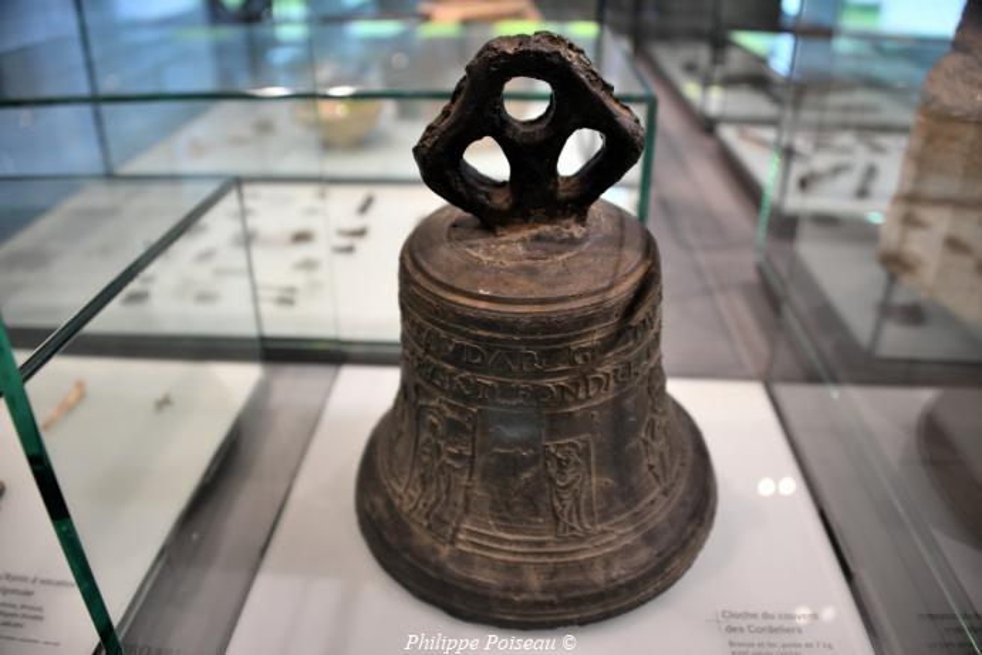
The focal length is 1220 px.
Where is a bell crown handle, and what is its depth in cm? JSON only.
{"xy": [529, 137], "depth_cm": 67.6}
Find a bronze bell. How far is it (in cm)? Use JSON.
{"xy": [535, 374], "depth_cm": 67.7}
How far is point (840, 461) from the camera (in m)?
0.90
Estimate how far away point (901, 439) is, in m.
0.91
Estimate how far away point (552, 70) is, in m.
0.64
